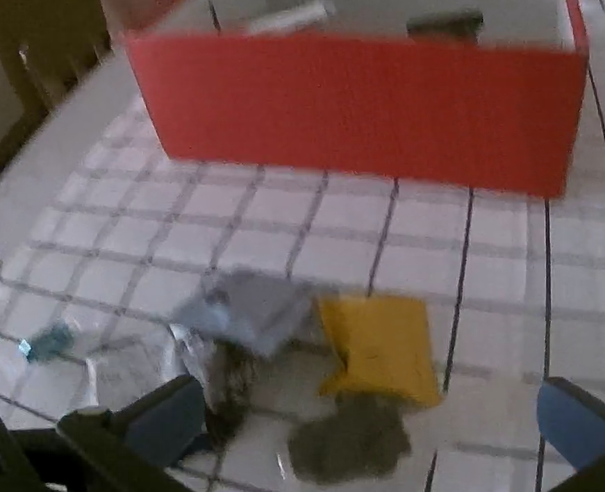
* **estimated depth of the point at [90, 233]:** 34.4 centimetres
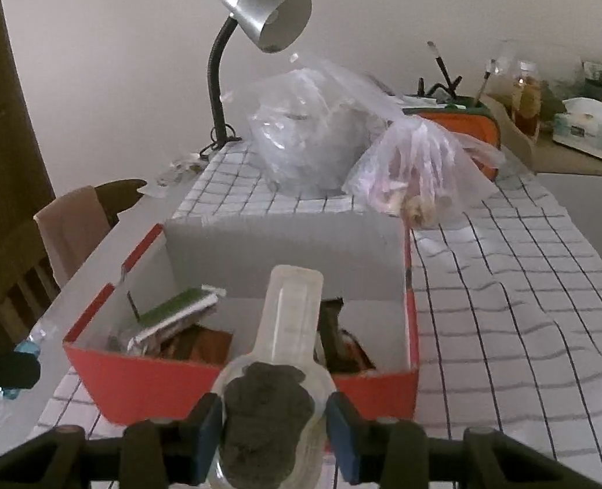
* **estimated depth of the point at [153, 316]:** 38.0 centimetres
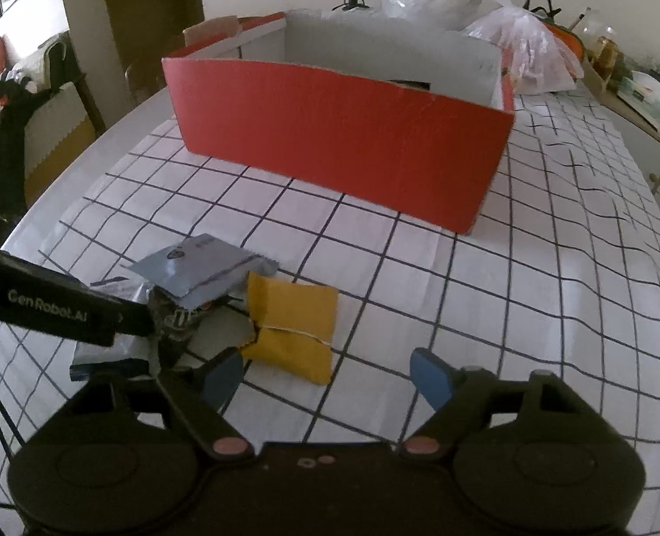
* **estimated depth of the point at [141, 350]:** 16.2 centimetres
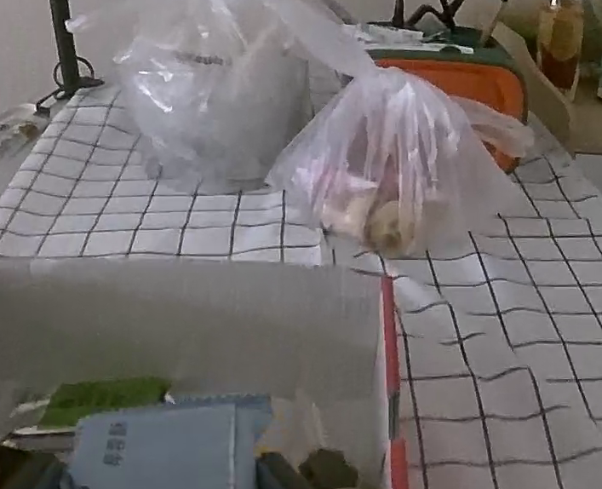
* **estimated depth of the point at [53, 163]:** 70.2 centimetres
